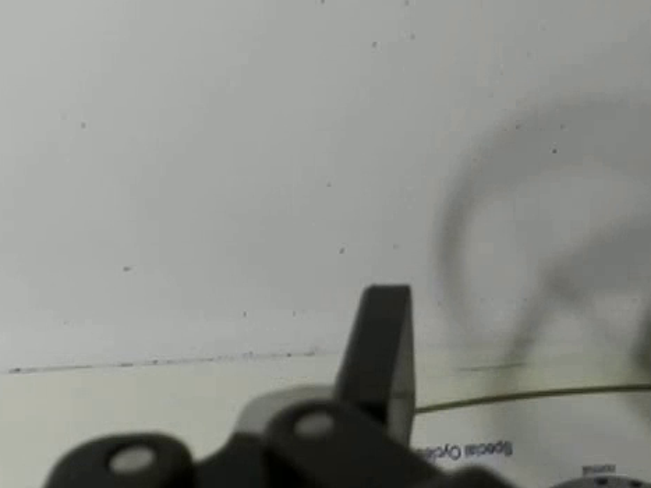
Query: How far off is the point at x=377, y=148 from whoever took this picture in centimetres?
Result: About 40.9 centimetres.
Query: What distance separates the point at x=82, y=469 from the camera in centimetres?
Result: About 11.2 centimetres.
Query: Find the distance between the point at x=377, y=148 and the point at x=116, y=239. Report lengths in centimetres.
Result: About 11.0 centimetres.
Query: What's the camera depth reading for the point at x=116, y=239 in centimetres?
Result: About 42.9 centimetres.
Query: What's the depth of the point at x=43, y=314 in this frame in centimetres?
Result: About 44.6 centimetres.
Query: How far do you reckon the point at x=23, y=195 is from the point at x=43, y=314 in centimetres?
Result: About 5.6 centimetres.
Query: What's the depth of the point at x=441, y=186 in this frame in centimetres?
Result: About 41.9 centimetres.
